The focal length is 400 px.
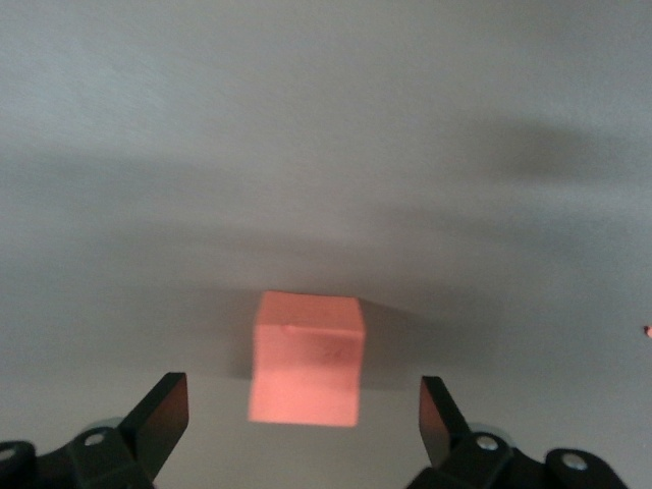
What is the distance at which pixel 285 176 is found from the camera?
25.0cm

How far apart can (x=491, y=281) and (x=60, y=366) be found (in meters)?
0.30

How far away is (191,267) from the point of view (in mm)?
261

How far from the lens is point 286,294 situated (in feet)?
0.87

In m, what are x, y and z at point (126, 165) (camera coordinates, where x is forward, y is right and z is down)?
(0.245, -0.126, -0.052)

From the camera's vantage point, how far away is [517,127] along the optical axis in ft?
0.81

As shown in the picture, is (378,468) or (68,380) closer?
(68,380)

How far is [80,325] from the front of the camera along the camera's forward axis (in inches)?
10.51

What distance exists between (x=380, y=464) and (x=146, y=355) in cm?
19.1

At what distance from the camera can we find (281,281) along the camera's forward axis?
10.44 inches

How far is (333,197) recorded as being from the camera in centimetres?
25.4

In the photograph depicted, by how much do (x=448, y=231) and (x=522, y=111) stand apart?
3.43 inches

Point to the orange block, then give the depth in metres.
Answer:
(307, 359), 0.222 metres

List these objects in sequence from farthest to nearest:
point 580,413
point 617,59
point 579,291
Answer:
point 580,413 → point 579,291 → point 617,59

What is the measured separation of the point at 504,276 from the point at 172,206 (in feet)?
0.74

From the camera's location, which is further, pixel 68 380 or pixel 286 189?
pixel 68 380

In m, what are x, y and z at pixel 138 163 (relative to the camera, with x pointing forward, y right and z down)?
(0.245, -0.119, -0.053)

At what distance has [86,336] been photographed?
0.27 meters
